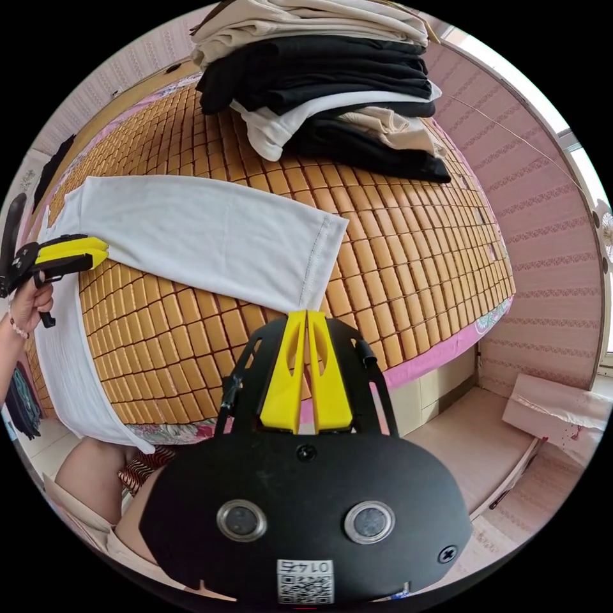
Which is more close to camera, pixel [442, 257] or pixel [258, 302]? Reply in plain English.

pixel [258, 302]

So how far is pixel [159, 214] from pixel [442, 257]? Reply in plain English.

It's about 44 cm.

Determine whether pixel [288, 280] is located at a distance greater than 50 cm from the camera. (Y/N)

N

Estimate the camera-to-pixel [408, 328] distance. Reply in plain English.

Roughly 23 cm from the viewpoint.

